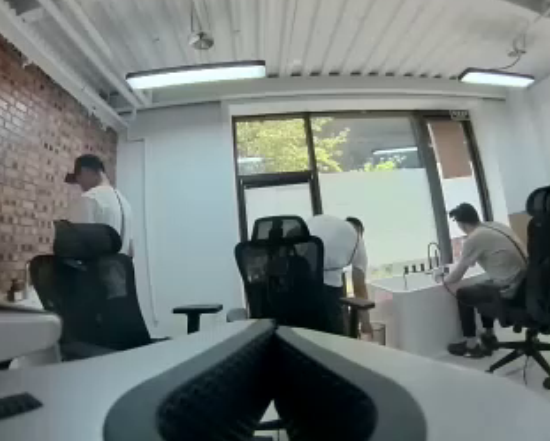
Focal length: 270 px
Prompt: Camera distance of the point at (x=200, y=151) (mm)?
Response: Estimated at 2881mm.

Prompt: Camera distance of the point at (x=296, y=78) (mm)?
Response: Estimated at 2836mm.

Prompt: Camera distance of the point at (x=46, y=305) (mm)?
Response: Estimated at 813mm.

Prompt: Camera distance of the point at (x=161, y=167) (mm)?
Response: Estimated at 2850mm.

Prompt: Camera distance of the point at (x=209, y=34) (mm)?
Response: Estimated at 1680mm.

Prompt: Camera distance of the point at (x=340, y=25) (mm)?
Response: Estimated at 2049mm.

